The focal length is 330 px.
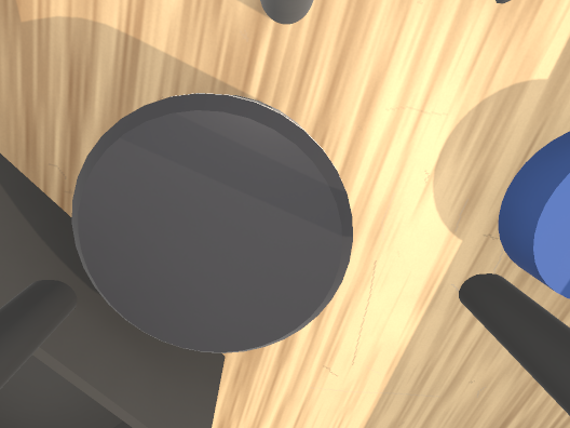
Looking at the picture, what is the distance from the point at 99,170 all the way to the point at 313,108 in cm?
7.2

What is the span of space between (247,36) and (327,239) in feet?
0.23

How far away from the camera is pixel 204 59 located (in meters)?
0.11

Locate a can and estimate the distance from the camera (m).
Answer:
[213, 223], 0.092 m

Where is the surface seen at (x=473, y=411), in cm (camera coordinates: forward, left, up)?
(16.8, -9.6, -10.1)

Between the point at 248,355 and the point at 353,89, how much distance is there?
12.3 centimetres

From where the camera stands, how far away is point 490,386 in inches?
6.39

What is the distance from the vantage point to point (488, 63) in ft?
0.37

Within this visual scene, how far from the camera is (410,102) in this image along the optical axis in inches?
4.61

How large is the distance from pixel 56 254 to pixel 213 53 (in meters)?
0.09

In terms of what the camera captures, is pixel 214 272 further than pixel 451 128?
No

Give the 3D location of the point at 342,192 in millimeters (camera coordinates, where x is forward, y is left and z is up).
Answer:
(94, -16, 6)

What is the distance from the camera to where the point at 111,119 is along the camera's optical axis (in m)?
0.12

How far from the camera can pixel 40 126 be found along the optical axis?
0.12 m

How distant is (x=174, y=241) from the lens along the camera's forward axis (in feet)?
0.31

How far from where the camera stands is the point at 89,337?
0.328 ft
